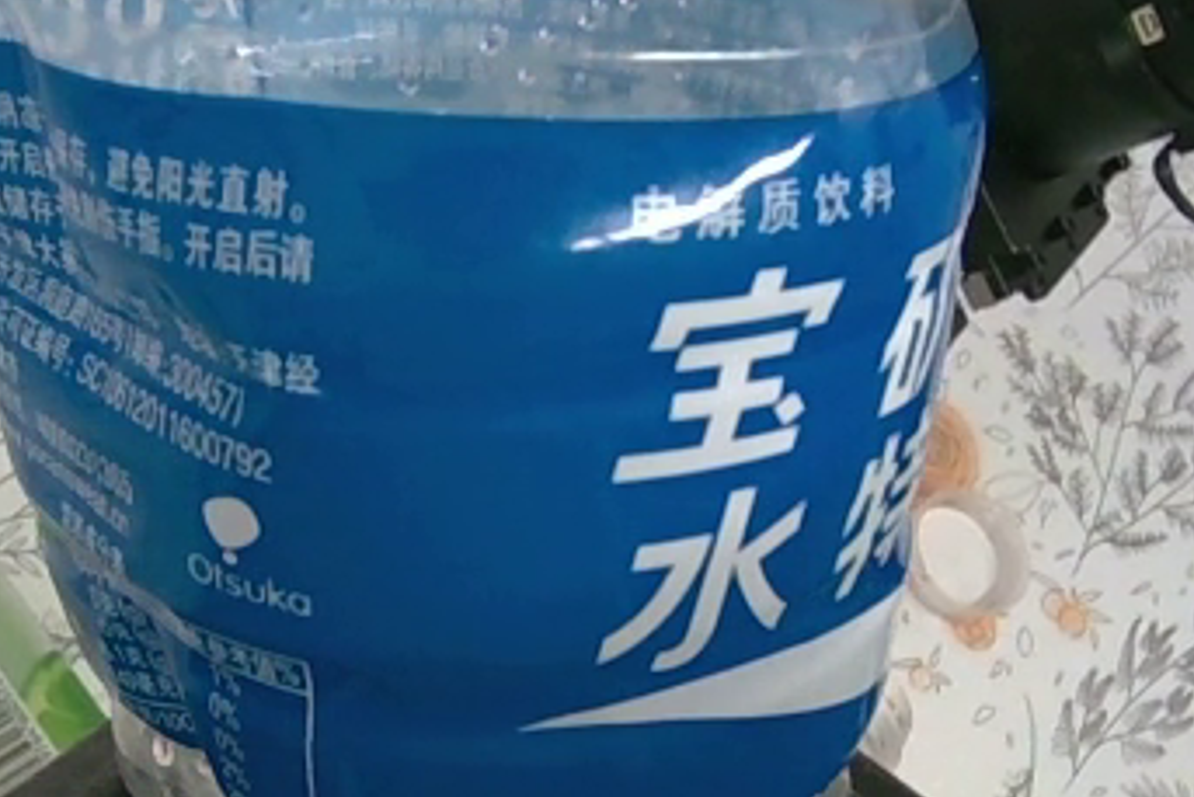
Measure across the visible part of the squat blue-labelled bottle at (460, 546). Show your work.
Real size ~ 5.3 cm
Opposite edges: (43, 546), (906, 546)
Size in pixels = 906 - 43 = 863 px
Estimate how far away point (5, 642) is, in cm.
28.0
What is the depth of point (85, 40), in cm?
6.5
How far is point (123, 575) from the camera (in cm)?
8.0
